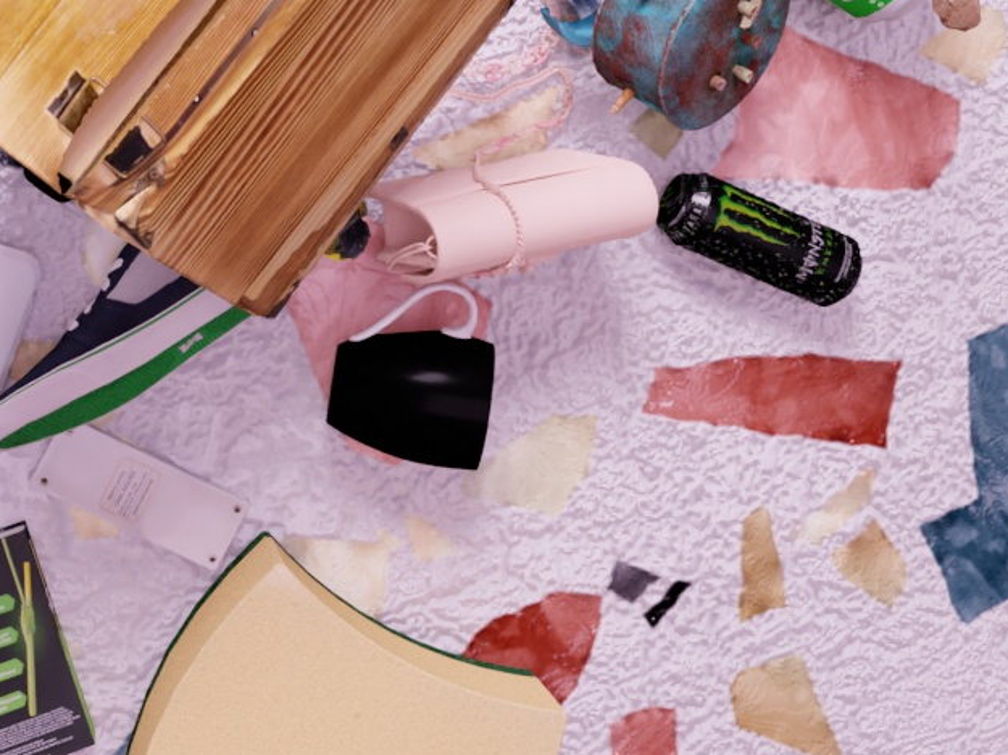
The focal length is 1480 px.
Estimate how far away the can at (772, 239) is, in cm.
100.2
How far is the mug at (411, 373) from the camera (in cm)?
95.1
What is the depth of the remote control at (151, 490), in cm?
96.3
